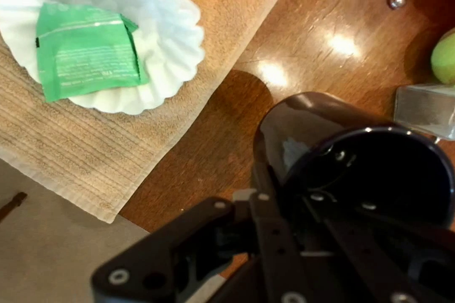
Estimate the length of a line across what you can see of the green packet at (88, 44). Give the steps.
True span ≈ 8.3 cm
Opposite edges: (37, 54), (131, 36)
Apparent span = √((131 - 37)² + (54 - 36)²) = 96 px
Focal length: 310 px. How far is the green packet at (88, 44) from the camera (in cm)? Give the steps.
Depth = focal length × true span / apparent span = 310 × 8.3 / 96 = 26.8 cm
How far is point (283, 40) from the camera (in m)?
0.323
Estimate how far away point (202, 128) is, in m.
0.345
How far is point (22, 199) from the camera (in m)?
1.147
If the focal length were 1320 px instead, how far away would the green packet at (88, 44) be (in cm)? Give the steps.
Depth = focal length × true span / apparent span = 1320 × 8.3 / 96 = 114.1 cm
